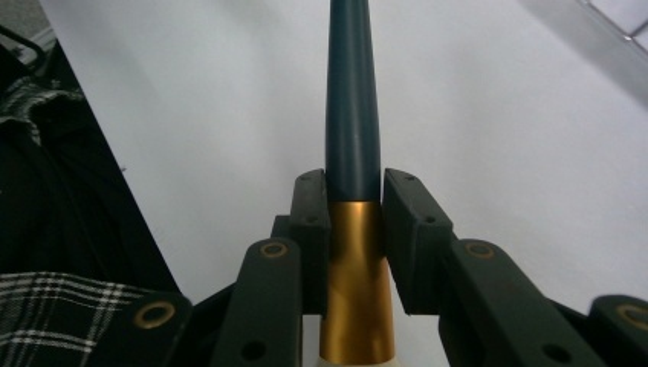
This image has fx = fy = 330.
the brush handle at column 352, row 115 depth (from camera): 0.101 meters
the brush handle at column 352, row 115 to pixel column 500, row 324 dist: 0.068 meters
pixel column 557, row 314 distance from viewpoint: 0.054 meters
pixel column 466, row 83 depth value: 0.192 meters
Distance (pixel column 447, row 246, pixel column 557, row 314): 0.025 meters
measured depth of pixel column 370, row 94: 0.106 meters
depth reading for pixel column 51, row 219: 0.210 meters
